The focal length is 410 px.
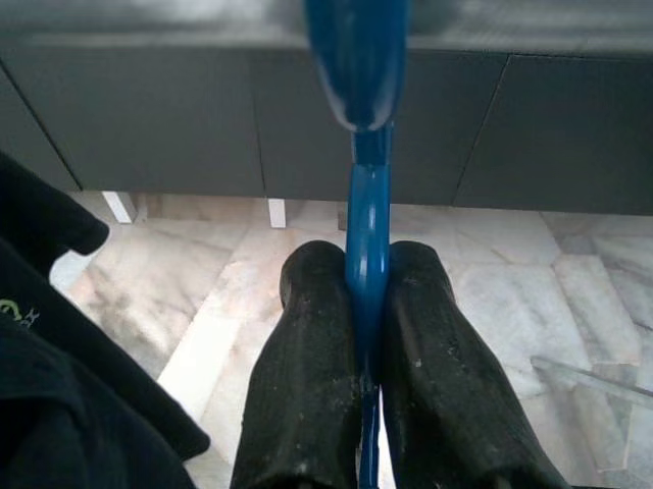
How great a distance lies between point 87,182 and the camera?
804 mm

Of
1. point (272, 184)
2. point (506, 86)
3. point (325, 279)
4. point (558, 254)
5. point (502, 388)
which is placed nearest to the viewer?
point (502, 388)

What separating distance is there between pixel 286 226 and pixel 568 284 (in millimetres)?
697

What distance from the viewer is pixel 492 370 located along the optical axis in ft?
0.202

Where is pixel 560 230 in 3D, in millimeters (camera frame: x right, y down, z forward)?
(614, -41, 1070)

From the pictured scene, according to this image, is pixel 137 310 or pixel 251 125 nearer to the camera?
pixel 251 125

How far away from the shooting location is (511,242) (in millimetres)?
1039

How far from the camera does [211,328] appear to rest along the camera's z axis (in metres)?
0.868

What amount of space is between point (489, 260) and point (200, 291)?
2.266ft

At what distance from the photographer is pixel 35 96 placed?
2.130 feet

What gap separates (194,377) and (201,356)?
0.044 metres

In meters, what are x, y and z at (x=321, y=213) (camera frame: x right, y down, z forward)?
(-0.013, -0.086, 1.072)

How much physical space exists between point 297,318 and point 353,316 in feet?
0.044

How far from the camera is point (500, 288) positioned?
95.5 cm

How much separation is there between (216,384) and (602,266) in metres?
0.946

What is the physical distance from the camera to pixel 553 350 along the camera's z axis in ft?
2.840

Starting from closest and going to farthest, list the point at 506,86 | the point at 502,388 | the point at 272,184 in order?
the point at 502,388 < the point at 506,86 < the point at 272,184

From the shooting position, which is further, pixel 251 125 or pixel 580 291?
pixel 580 291

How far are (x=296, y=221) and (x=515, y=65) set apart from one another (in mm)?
628

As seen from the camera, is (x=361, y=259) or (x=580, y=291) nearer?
(x=361, y=259)

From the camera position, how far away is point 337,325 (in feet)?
0.226

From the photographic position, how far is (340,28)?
0.220 ft

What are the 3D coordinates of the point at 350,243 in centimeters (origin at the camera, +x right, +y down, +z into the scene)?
(0.5, 0.0, 8.4)
